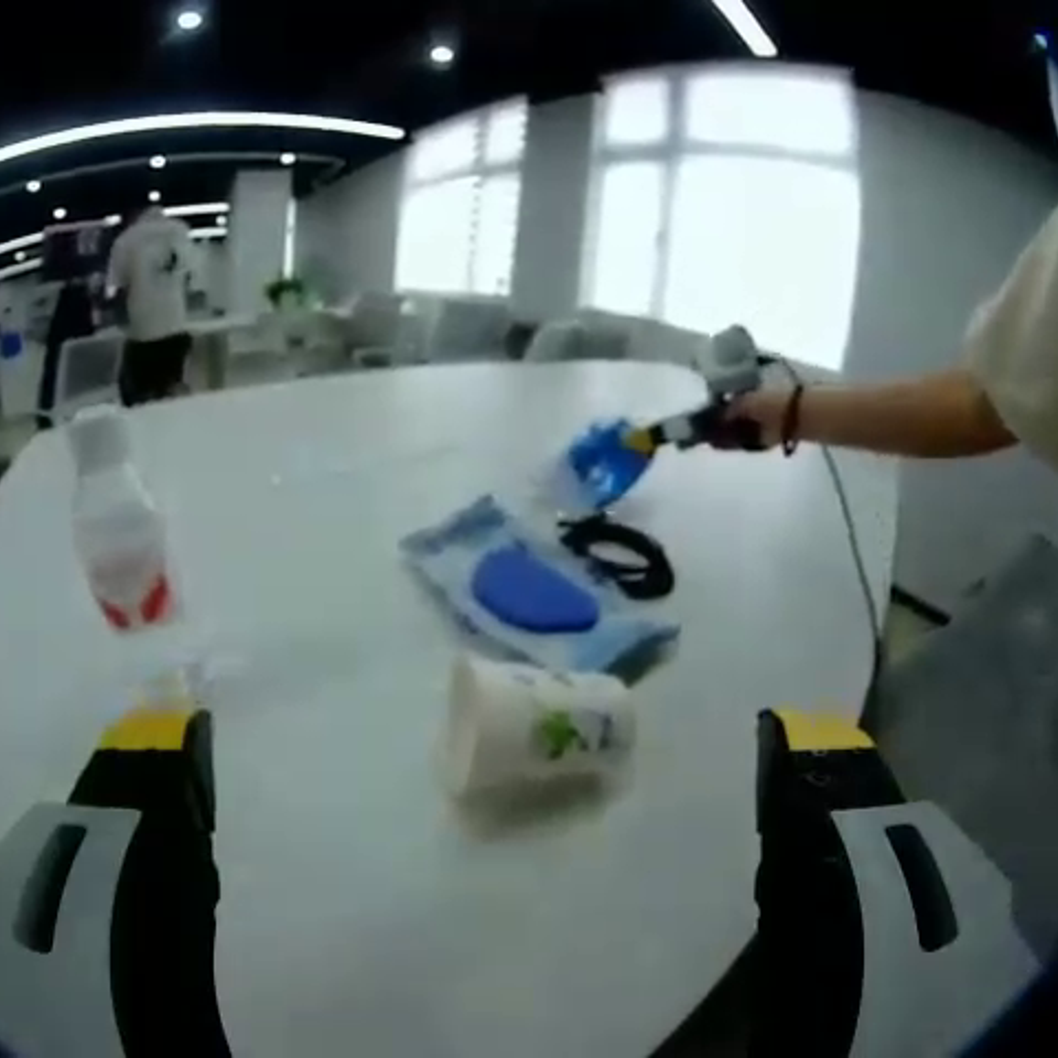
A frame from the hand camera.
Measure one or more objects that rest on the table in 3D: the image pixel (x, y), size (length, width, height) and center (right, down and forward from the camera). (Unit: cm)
- white paper cup: [508, 724], [8.8, 4.6, 6.7], [0.6, 10.2, 20.5] cm

